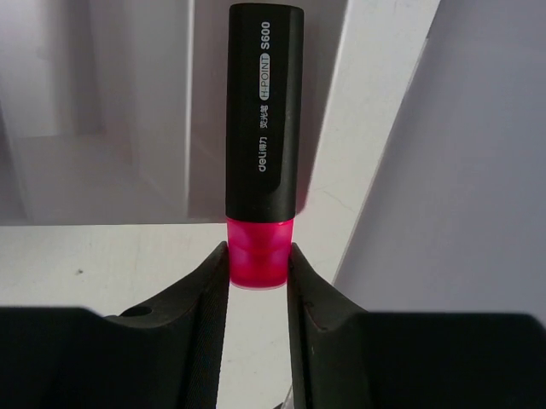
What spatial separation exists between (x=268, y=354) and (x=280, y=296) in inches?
4.59

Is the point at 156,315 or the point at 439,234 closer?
the point at 156,315

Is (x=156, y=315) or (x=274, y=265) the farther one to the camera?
(x=274, y=265)

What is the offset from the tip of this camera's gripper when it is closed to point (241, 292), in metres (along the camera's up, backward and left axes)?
(-0.079, -0.233, 0.030)

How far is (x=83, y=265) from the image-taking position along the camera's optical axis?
9.45 inches

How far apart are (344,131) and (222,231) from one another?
6.77 inches

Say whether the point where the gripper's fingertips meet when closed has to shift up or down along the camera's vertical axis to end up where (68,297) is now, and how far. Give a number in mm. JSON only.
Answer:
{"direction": "down", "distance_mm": 49}

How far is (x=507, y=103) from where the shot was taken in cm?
36.3

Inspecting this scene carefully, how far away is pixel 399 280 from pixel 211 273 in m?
0.433

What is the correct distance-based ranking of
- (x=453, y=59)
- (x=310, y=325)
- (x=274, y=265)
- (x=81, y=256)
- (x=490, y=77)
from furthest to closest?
(x=453, y=59) > (x=490, y=77) > (x=81, y=256) > (x=274, y=265) > (x=310, y=325)

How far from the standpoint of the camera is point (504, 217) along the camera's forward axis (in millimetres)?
374

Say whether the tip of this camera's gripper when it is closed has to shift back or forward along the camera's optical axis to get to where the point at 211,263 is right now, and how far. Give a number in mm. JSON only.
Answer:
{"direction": "back", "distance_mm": 35}

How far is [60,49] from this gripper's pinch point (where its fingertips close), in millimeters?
146

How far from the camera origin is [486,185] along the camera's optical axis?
1.262 feet

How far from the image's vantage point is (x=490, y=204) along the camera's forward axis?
1.258 feet

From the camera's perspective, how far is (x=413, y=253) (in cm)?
45.9

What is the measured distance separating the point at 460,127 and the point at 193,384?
16.97 inches

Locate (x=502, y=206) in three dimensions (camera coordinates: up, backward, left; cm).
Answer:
(0.3, -37.4, -26.0)

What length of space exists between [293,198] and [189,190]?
0.042m

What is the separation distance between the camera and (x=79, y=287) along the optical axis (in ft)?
0.809

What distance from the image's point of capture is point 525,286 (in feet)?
1.201

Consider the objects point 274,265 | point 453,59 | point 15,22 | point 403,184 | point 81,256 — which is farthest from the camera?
point 403,184

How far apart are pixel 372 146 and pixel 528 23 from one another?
196mm

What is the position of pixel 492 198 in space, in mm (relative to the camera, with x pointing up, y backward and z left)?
(13, -382, -253)

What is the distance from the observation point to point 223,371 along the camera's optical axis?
0.438 metres

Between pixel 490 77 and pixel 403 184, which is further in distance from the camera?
pixel 403 184

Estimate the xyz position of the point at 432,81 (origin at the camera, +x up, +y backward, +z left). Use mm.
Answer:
(162, -419, -201)
